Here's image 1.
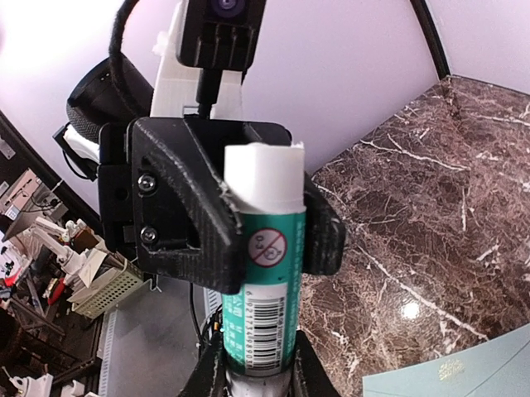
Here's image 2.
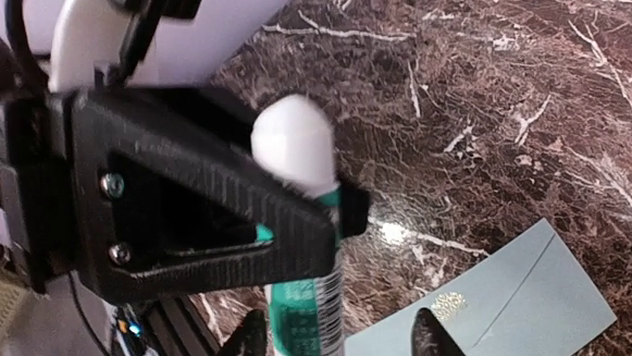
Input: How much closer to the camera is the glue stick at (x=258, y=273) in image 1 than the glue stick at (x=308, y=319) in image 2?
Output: 2.7 cm
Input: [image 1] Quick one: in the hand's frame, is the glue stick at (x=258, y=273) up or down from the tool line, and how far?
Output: 4.2 cm up
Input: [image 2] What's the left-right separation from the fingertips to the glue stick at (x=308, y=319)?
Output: 0.9 cm left
